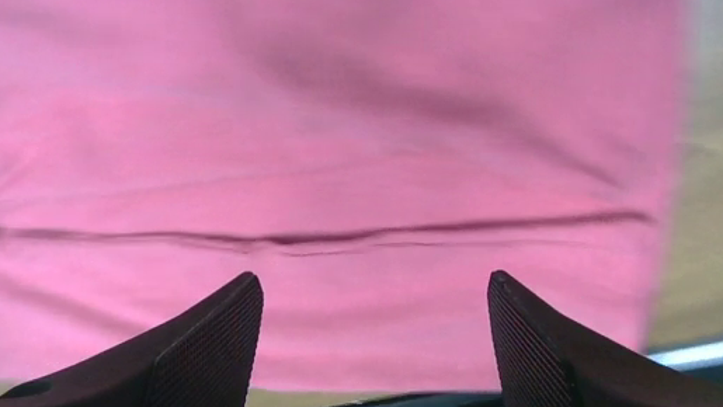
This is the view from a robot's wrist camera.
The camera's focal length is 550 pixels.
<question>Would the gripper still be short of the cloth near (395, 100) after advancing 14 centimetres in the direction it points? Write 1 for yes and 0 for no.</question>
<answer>0</answer>
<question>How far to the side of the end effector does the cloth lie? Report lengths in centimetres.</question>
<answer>0.7 centimetres to the right</answer>
